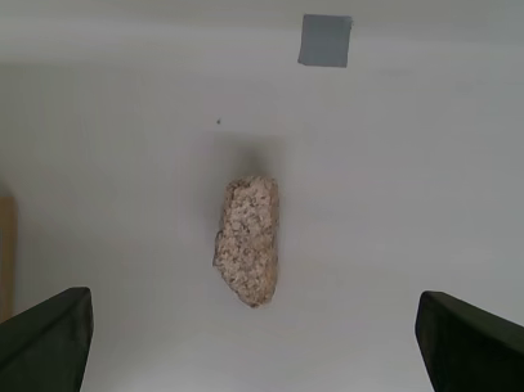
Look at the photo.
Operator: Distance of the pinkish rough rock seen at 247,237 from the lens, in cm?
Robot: about 23.8 cm
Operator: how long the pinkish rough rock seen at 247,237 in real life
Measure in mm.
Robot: about 62 mm
